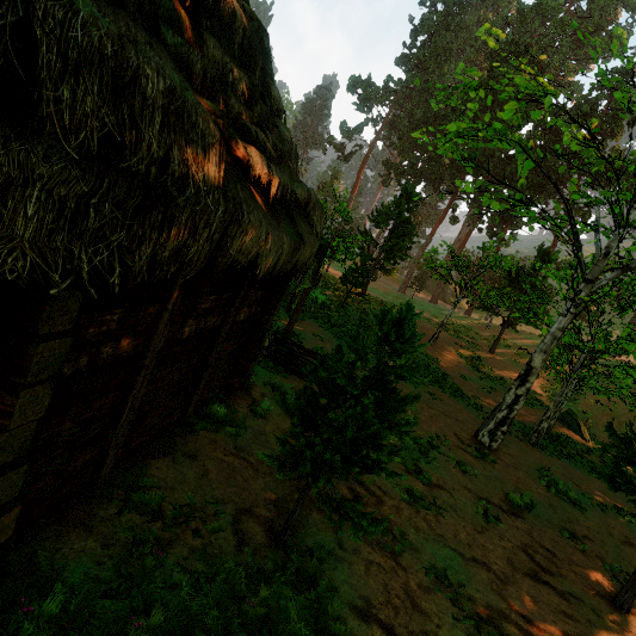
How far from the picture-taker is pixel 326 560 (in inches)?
213

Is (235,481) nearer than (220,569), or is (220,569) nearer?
(220,569)

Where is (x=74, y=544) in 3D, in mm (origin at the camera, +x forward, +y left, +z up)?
(4063, 2591, -2407)

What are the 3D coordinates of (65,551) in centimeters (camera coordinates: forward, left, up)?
(395, 262, -242)

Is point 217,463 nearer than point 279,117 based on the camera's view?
Yes

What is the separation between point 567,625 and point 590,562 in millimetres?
3127

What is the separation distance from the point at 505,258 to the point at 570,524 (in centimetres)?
1408

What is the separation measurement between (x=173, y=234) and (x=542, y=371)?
31.7 meters

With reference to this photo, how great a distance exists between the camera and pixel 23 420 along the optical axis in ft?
8.77

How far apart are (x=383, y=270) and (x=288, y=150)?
75.1 ft

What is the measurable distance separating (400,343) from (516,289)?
27945mm

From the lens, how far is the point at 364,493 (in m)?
7.70

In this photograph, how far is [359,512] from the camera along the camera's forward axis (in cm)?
485

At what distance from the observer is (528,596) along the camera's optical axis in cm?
698

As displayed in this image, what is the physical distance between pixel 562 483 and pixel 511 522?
4.07m

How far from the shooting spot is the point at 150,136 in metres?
2.21

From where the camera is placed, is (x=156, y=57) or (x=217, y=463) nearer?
(x=156, y=57)

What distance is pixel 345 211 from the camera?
55.0 ft

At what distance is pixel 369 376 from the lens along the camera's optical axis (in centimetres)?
482

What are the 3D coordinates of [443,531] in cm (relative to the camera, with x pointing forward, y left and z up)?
(772, -250, -426)

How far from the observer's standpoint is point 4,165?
1.83 metres

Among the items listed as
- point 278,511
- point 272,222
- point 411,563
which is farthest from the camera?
point 411,563

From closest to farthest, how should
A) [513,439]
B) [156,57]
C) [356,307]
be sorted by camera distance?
[156,57] < [513,439] < [356,307]
